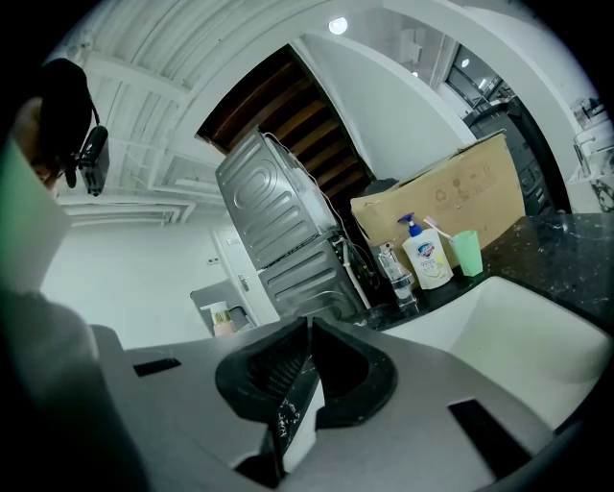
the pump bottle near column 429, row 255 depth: 11.4 inches
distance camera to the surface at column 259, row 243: 32.6 inches
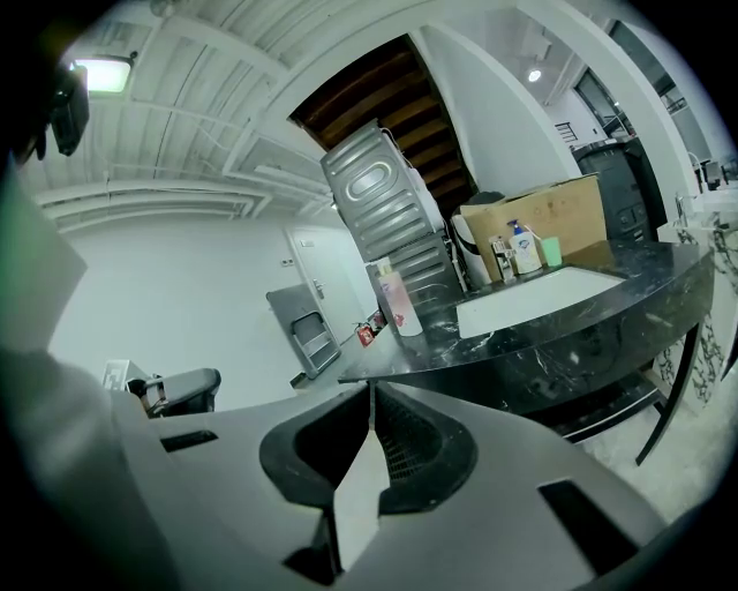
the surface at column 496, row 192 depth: 46.3 inches
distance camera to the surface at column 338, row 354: 91.7 inches
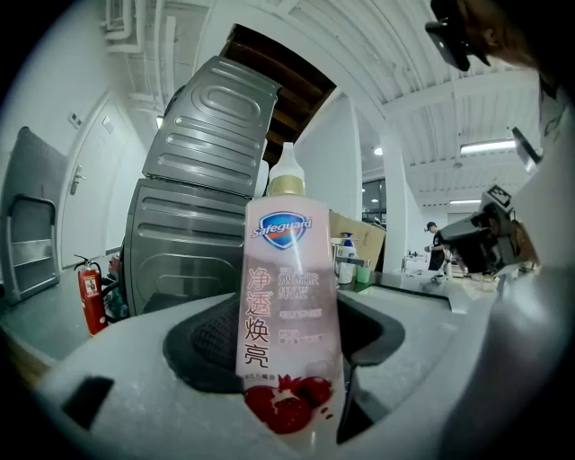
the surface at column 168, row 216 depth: 15.8 inches
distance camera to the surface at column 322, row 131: 57.7 inches
